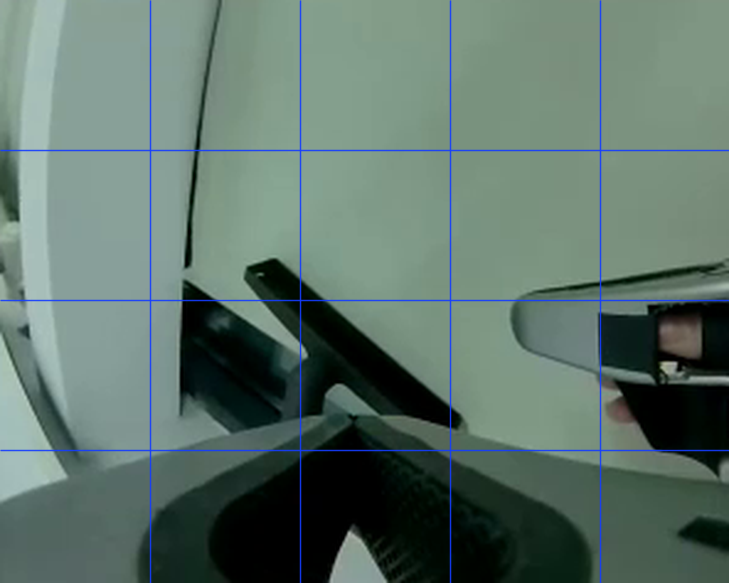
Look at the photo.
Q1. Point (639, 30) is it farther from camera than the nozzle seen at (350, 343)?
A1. no

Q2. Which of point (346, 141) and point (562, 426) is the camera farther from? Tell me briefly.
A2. Point (346, 141), I'd say.

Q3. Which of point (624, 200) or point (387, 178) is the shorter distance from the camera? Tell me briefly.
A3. Point (624, 200) is closer to the camera.

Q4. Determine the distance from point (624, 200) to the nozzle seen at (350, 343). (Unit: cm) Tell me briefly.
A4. ~26.0 cm

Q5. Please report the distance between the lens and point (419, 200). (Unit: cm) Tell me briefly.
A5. Depth: 30.9 cm.

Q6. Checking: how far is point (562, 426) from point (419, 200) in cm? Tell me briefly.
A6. Just about 22.6 cm.

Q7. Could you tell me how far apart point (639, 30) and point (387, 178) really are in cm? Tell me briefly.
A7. Around 22.9 cm, point to point.

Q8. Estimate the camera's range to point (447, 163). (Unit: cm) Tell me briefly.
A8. Maybe 28.8 cm.

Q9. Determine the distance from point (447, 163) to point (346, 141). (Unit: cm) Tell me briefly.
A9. 10.4 cm or so.

